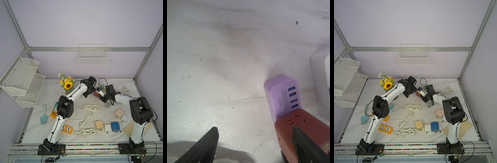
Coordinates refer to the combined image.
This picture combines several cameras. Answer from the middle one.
how far is the white power strip located at <318, 78> in front of gripper along the direction its pointing
110 millimeters.
From the tips of the fingers, how far forward along the approach axis is the purple power strip located at <280, 93>?
57 millimeters.
how much do we shift the wrist sideways to center the fingers on the white power strip located at <318, 78>
Right by 129 millimeters.
Alignment to the purple power strip located at <280, 93>, two components please: lateral and vertical.
Right by 37 millimeters and up by 6 millimeters.
